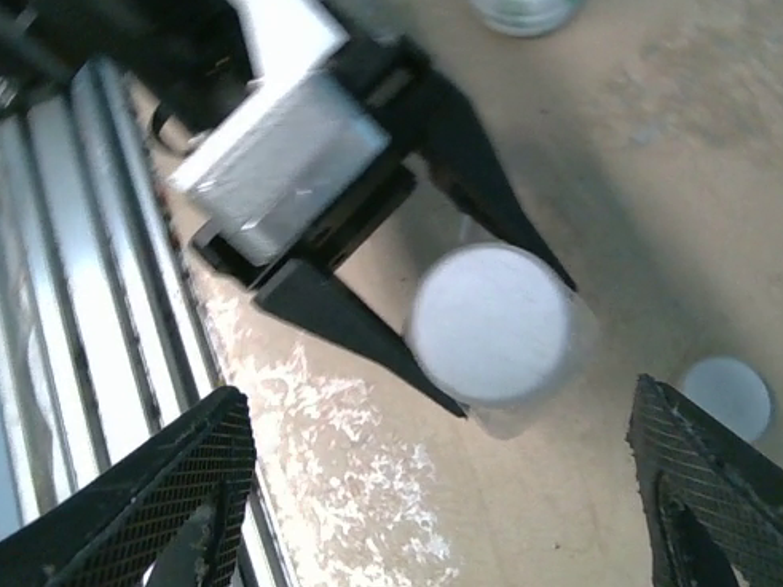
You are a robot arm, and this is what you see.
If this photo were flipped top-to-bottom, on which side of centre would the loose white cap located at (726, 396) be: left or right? right
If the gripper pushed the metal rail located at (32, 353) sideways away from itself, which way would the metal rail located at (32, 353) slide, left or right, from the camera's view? left
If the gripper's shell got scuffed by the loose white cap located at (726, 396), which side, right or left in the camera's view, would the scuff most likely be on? right
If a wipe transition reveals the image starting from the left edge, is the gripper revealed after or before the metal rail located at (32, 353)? after
